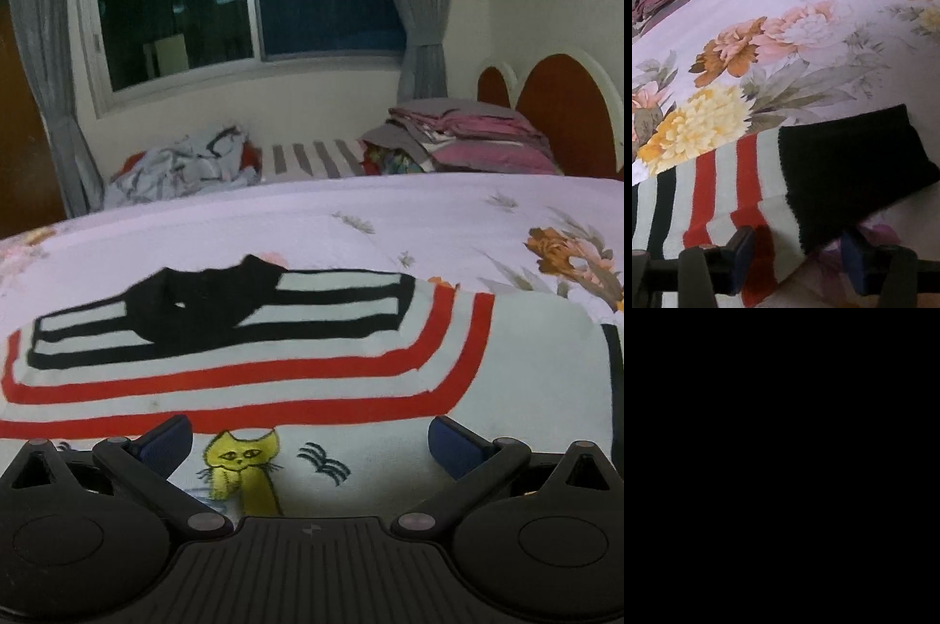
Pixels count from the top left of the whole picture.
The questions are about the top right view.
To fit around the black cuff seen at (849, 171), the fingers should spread 8.0 cm.
